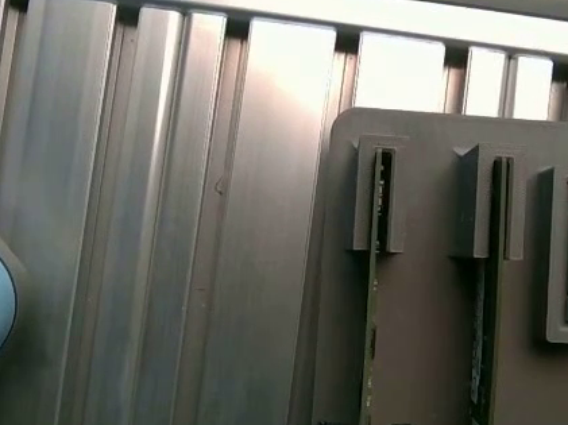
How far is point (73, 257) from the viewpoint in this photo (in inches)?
7.76

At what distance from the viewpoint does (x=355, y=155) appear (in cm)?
18.3

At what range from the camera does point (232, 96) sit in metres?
0.199

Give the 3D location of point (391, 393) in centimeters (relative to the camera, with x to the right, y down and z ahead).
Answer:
(3.7, 6.2, 17.6)

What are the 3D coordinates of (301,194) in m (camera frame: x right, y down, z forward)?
(0.007, -0.006, 0.192)

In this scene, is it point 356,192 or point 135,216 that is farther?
point 135,216

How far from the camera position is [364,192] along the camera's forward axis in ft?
0.540

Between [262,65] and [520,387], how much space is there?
14.6 cm

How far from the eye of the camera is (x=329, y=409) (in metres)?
0.182

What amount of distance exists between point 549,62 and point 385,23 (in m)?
0.063

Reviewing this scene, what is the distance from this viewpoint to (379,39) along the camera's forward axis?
0.637 ft

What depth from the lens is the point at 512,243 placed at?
0.506ft

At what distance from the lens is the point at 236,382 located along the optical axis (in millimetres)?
188

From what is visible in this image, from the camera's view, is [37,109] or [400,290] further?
[37,109]

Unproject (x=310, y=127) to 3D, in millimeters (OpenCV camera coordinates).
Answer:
(10, -31, 194)

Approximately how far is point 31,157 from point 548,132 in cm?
18.5

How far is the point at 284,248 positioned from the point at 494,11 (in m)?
0.117

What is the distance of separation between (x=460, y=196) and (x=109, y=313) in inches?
5.12

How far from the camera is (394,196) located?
160 millimetres

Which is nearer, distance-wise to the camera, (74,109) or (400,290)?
(400,290)

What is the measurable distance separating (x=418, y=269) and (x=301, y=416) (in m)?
0.067
